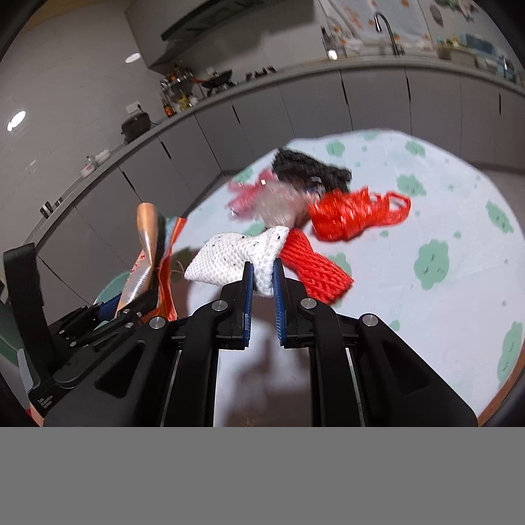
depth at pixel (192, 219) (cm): 38.0
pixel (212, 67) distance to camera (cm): 168.6
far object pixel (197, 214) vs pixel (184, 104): pixel (184, 104)
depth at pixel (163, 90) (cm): 175.5
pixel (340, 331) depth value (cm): 6.0
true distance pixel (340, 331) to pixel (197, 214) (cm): 36.4
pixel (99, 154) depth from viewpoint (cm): 105.6
